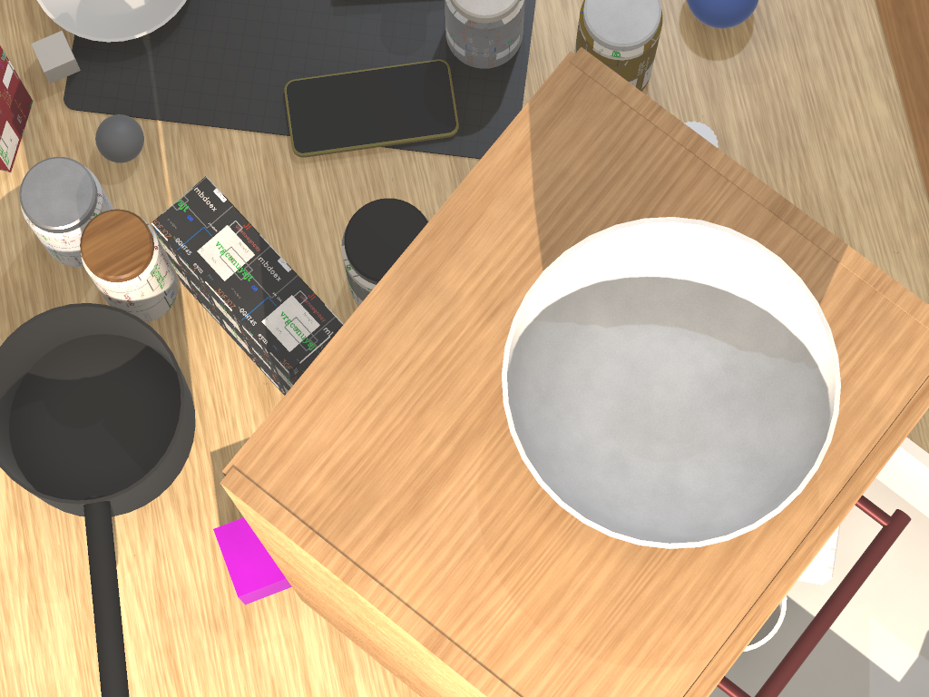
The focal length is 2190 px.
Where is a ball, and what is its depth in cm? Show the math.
Position in the image: (120, 138)
Endpoints: (112, 161), (127, 116)
Apparent size = sqrt((127 - 112)**2 + (161 - 116)**2) = 47 px
Actual size ~ 4.2 cm
Distance = focal length * actual size / apparent size = 2190 * 4.2 / 47 = 195.7 cm
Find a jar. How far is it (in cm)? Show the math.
Position in the image: (129, 264)
Endpoints: (95, 283), (162, 248)
Apparent size = sqrt((162 - 95)**2 + (283 - 248)**2) = 76 px
Actual size ~ 6.2 cm
Distance = focal length * actual size / apparent size = 2190 * 6.2 / 76 = 178.7 cm
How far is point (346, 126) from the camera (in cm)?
195.2
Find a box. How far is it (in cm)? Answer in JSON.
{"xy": [245, 284], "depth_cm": 173.0}
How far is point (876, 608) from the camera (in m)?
1.546
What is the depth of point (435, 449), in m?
1.265
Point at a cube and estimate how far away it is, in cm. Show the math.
Position in the image: (55, 56)
Endpoints: (47, 37), (64, 76)
Apparent size = sqrt((64 - 47)**2 + (76 - 37)**2) = 43 px
Actual size ~ 3.7 cm
Distance = focal length * actual size / apparent size = 2190 * 3.7 / 43 = 188.4 cm
